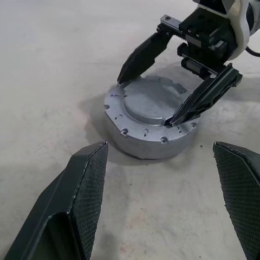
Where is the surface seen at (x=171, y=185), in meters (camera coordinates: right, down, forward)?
(0.035, 0.047, 0.178)

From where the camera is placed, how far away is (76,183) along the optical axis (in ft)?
0.224

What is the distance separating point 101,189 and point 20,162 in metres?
0.129

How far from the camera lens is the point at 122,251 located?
145mm

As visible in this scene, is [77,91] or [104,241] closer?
[104,241]

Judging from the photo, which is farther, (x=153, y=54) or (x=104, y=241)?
(x=153, y=54)

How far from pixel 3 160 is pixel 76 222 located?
0.161 metres

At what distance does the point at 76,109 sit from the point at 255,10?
8.11 inches

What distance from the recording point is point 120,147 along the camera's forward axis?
20.1cm

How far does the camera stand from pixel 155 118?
0.185 m

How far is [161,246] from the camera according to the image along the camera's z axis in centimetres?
14.6

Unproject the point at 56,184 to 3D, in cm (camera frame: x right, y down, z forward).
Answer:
(-2.4, 1.8, 6.9)

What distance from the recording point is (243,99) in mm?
262

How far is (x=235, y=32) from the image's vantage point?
182mm

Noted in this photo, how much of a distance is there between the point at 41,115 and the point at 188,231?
0.591ft

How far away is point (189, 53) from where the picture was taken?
0.704ft

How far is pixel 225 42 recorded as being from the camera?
0.595 ft

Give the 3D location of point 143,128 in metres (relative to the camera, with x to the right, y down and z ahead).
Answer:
(0.012, -0.001, 0.185)

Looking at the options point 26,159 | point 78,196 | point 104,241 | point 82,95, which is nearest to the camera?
point 78,196

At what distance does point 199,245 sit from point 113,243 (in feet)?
0.197

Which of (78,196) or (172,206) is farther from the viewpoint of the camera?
(172,206)

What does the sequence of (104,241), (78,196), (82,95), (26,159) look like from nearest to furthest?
1. (78,196)
2. (104,241)
3. (26,159)
4. (82,95)

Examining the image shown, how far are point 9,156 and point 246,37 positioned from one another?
23.7 cm
